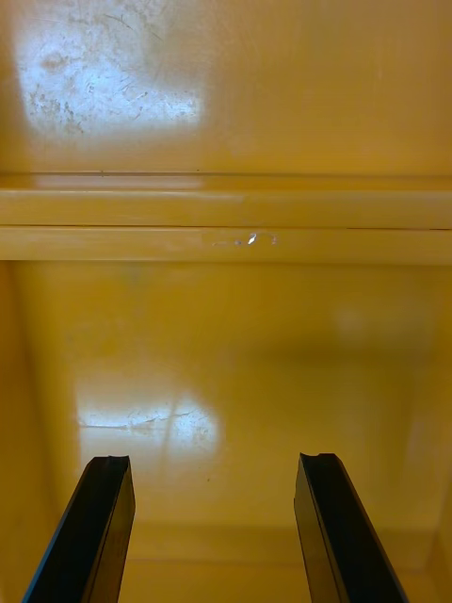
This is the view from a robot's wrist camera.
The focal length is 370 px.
How much distance separates the camera from pixel (408, 100)? (in centimeters) Leave out the unit.
19.3
How far off is pixel (255, 98) from whoever took this picture? (in centimeters) Leave out the unit.
19.6
Need the farther of pixel (267, 475) and pixel (116, 104) from the camera.
pixel (267, 475)
How far from the camera would you say pixel (104, 144) is? (in centimeters) Leave out the unit.
20.6
